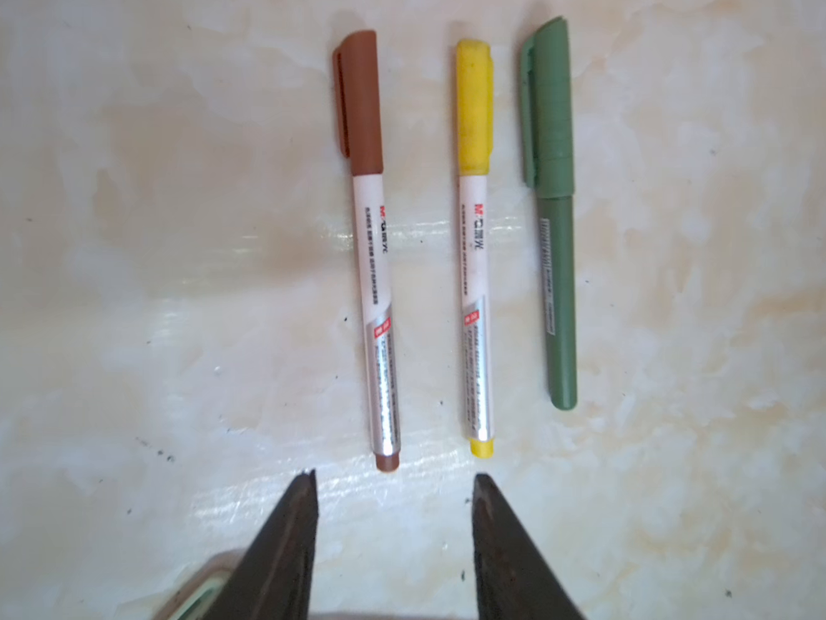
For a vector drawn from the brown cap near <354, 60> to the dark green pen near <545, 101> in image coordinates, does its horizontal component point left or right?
right

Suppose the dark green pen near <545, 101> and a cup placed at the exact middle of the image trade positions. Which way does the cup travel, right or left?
right

